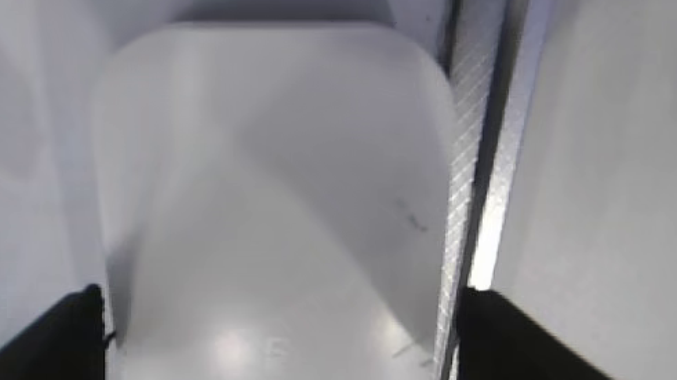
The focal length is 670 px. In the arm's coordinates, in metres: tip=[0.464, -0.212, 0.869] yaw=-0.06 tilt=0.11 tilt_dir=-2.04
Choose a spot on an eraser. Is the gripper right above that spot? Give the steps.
Eraser: at (273, 274)
Going straight down, the gripper lands at: (278, 312)
Error right in the picture ≈ 0.000 m
Error up in the picture ≈ 0.008 m
Picture right, in the arm's axes = (cos(yaw), sin(yaw)) = (cos(-0.06), sin(-0.06)) = (0.998, -0.060)
Picture up, in the arm's axes = (-sin(yaw), cos(yaw)) = (0.060, 0.998)
Move = error right × picture right + error up × picture up = 0.000 × (0.998, -0.060) + 0.008 × (0.060, 0.998) = (0.000, 0.008) m
Goal = tip + move = (0.464, -0.212) + (0.000, 0.008) = (0.464, -0.204) m
Length of the move = √(0.000² + 0.008²) = 0.008 m
Lined up (within 0.02 m)? 0.008 < 0.02, so yes
